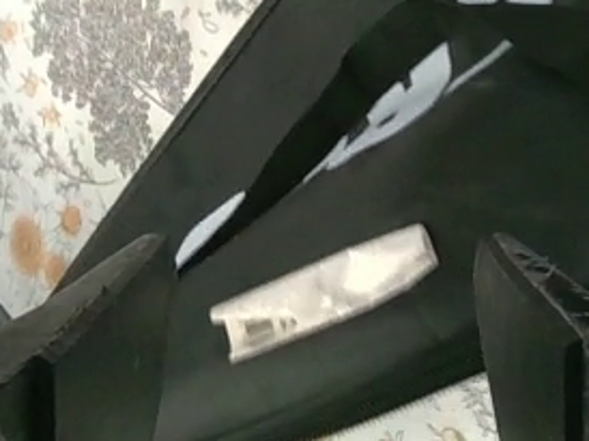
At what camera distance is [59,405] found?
0.09 meters

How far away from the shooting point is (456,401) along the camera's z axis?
1.174 feet

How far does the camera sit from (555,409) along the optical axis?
98 mm

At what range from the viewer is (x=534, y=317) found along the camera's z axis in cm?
10.8

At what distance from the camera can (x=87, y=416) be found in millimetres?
99

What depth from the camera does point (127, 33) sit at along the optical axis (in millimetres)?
472

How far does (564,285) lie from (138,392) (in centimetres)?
6.2

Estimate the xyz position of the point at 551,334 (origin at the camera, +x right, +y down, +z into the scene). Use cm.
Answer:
(3.0, 1.3, 9.9)

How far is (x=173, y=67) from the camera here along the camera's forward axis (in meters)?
0.45

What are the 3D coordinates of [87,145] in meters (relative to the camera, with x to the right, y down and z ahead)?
(-0.124, -0.046, 0.509)

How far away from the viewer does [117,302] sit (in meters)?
0.11

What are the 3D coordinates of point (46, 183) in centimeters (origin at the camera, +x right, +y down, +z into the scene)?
(-15.7, -2.4, 54.1)

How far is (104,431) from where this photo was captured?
0.11 metres
